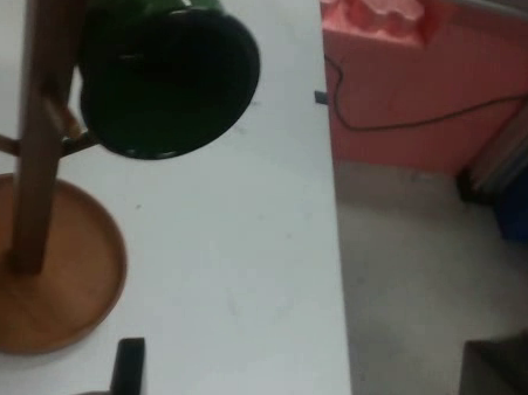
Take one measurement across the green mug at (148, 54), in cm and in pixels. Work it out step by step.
True size ≈ 8.7 cm
Endpoints: (80, 54), (258, 54)
Size in the image = 258 − 80 = 178 px
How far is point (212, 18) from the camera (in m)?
0.324
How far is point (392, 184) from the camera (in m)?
1.511
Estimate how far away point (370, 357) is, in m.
1.269
